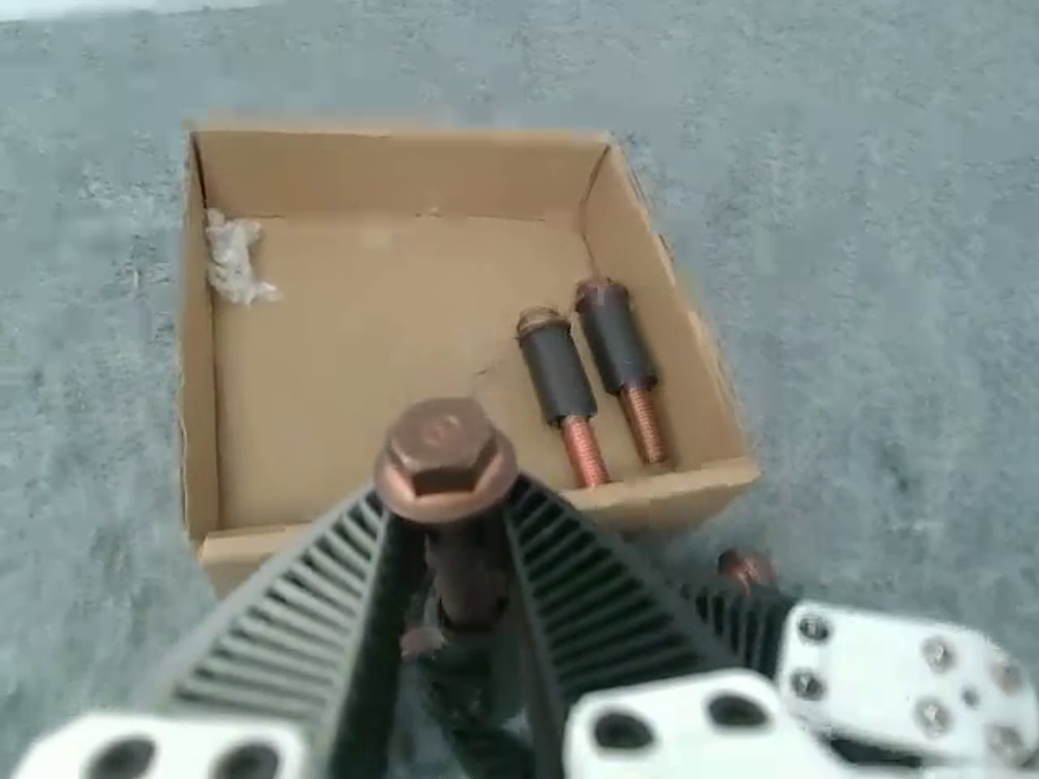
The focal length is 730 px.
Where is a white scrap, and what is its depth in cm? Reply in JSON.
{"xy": [232, 236], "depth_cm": 25.2}
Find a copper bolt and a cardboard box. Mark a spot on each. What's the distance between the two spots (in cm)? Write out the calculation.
Copper bolt: at (741, 563), depth ≈ 22.2 cm
Cardboard box: at (409, 244), depth ≈ 28.7 cm
Difference in the image plane ≈ 15.5 cm
Depth difference = 28.7 - 22.2 = 6.5 cm
Total distance = √(difference in the image plane² + depth difference²) = √(15.5² + 6.5²) = 16.8 cm
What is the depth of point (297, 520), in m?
0.217
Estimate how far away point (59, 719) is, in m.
0.180
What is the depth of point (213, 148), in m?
0.250
